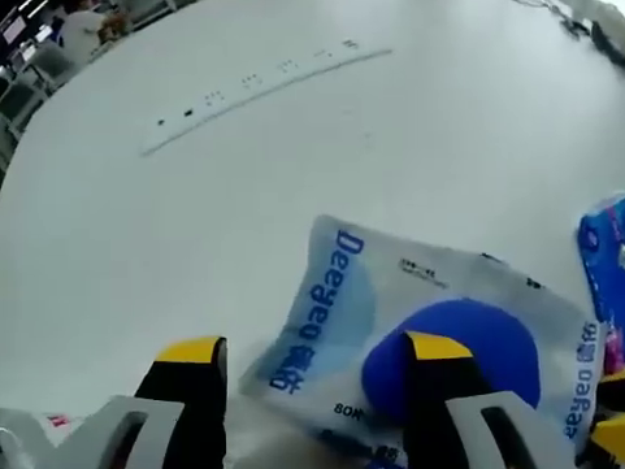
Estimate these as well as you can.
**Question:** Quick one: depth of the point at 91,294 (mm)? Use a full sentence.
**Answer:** As far as I can tell, the point at 91,294 is 171 millimeters from the camera.

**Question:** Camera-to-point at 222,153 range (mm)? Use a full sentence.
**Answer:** The z-distance from the camera to the point at 222,153 is 213 millimeters.

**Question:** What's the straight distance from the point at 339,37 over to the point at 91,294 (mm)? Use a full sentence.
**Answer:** distance from the point at 339,37 to the point at 91,294 is roughly 388 millimeters

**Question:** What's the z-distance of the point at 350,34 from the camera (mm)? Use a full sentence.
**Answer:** The z-distance from the camera to the point at 350,34 is 284 millimeters.

